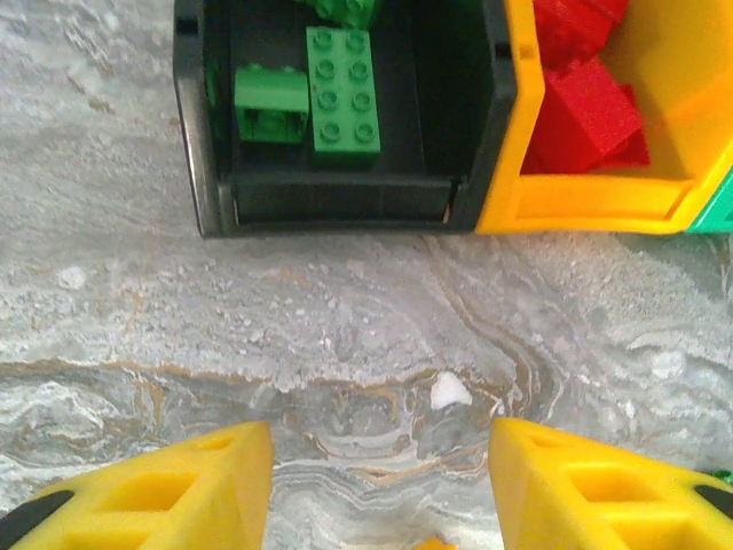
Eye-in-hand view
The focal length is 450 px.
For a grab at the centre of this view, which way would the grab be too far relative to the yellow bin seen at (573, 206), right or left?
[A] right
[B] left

B

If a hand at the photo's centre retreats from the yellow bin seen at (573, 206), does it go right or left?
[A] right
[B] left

B

